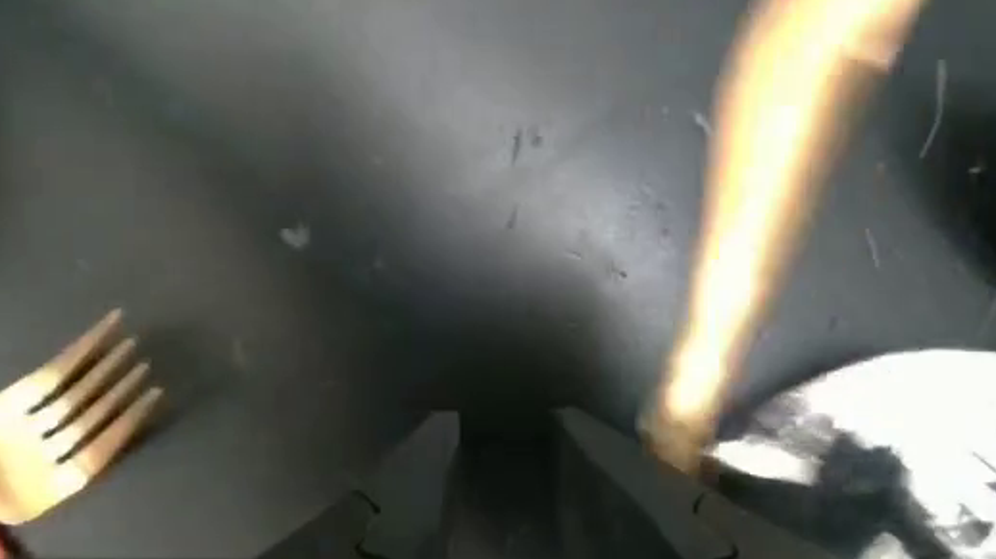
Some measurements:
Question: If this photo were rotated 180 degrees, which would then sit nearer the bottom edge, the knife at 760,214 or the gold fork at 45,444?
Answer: the knife

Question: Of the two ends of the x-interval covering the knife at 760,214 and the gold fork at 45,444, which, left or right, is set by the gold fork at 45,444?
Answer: left

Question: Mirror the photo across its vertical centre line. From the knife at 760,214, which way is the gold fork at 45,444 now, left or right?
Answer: right

